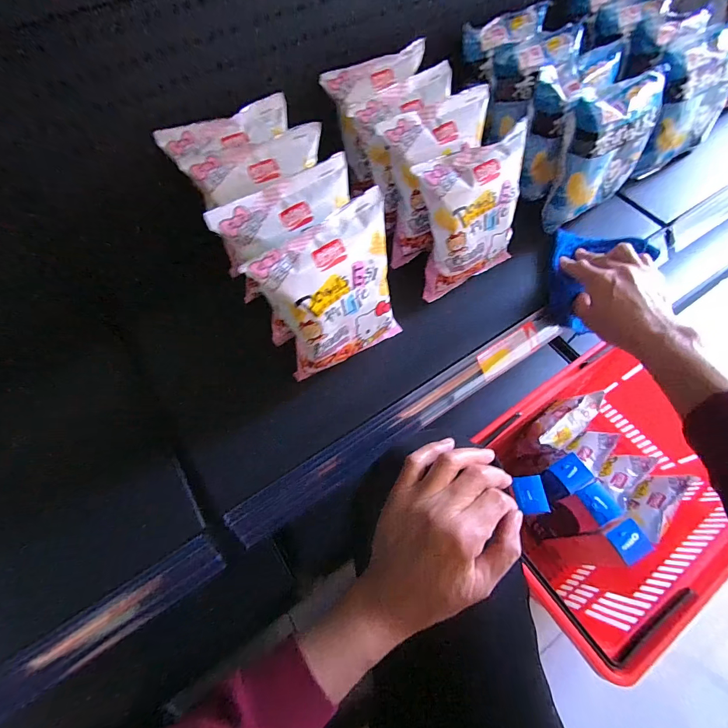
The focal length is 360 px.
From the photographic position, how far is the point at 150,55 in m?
0.354

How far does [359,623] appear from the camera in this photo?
266 mm

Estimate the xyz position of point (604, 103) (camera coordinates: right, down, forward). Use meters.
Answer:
(0.263, -0.284, 0.404)

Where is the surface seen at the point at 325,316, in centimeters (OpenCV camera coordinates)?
(-3.6, -4.4, 34.7)

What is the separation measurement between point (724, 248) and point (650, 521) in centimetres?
86.3

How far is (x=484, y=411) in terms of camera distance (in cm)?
85.1

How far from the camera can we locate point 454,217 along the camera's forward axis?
0.385 meters

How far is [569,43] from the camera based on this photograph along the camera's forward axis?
18.59 inches

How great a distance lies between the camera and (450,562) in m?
0.255

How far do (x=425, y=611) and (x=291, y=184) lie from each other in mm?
381

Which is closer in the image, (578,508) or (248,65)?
(248,65)

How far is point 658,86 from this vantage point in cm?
42.3

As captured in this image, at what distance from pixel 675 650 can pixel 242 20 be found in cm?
118.2

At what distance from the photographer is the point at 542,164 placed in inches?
19.28

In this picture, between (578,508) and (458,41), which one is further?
(578,508)

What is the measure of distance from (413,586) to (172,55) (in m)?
0.524

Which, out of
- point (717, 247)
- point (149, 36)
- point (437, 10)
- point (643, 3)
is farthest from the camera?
point (717, 247)

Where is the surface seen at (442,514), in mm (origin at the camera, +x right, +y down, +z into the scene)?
(59, 113, 265)

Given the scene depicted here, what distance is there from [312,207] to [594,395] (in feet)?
1.815

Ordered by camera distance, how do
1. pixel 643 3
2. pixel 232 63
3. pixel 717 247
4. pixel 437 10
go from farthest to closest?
pixel 717 247 → pixel 643 3 → pixel 437 10 → pixel 232 63

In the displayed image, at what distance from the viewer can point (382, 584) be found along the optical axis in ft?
0.900

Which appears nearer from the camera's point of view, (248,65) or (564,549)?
(248,65)

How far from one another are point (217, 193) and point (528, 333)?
391mm
